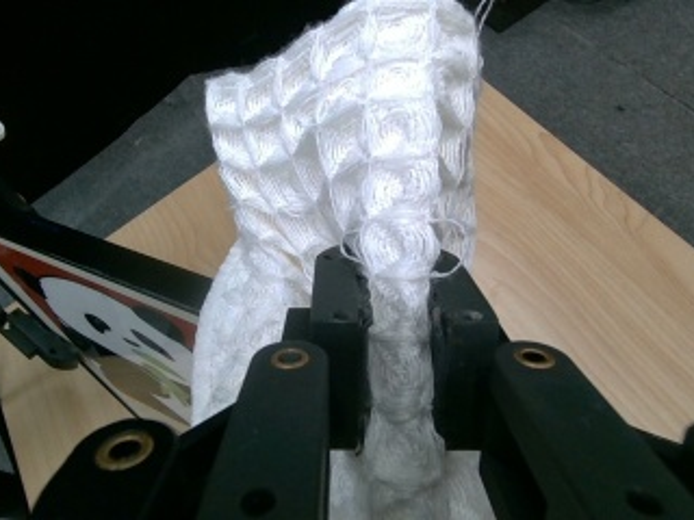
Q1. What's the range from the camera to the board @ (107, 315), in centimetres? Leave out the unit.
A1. 18.7

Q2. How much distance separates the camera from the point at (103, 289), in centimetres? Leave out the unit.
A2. 17.0

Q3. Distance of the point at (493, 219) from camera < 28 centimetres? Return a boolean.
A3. false

